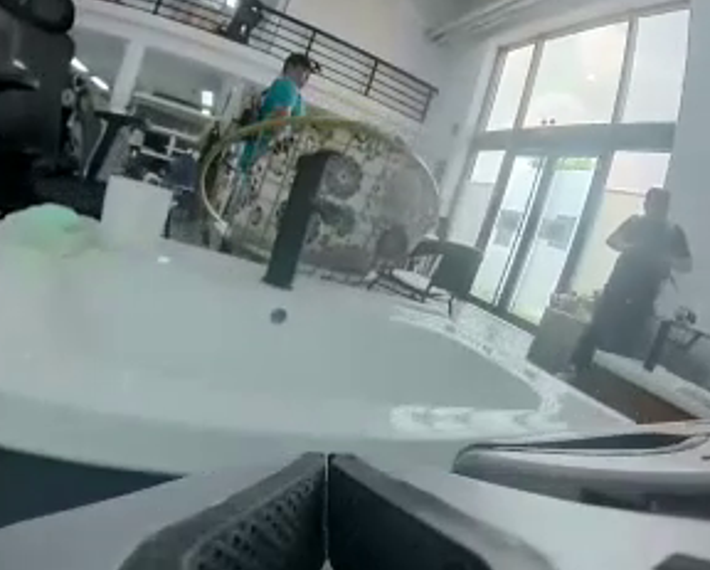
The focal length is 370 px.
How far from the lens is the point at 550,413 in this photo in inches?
12.62

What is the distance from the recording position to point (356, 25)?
5.149 metres

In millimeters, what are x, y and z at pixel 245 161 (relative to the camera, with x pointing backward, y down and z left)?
(-633, -224, 197)

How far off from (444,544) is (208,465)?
5.05 inches

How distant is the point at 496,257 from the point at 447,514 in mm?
5345

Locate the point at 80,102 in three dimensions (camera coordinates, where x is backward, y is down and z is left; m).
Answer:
(-1.173, -0.738, 1.099)

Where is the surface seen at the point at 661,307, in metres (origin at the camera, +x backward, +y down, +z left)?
(-2.343, 0.178, -2.245)

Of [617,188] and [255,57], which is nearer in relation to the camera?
[617,188]

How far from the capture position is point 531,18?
14.564ft

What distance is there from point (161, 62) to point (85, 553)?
19.935 ft

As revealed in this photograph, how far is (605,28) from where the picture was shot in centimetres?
381.0

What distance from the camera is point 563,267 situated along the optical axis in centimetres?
414.9

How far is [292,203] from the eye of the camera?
477mm

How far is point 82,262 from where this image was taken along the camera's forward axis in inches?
12.11

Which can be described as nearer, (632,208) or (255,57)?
(632,208)

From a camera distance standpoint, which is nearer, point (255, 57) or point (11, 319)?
point (11, 319)

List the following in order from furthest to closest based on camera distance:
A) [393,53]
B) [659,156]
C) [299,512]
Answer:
1. [393,53]
2. [659,156]
3. [299,512]

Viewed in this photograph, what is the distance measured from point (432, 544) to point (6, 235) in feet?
1.402

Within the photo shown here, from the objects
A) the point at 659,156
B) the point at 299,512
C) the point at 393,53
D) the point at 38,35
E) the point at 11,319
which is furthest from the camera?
the point at 393,53

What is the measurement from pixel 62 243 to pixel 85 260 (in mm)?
32

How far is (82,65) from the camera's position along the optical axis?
4073mm

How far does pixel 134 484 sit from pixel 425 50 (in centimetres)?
703.2

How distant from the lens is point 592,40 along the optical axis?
13.016 feet
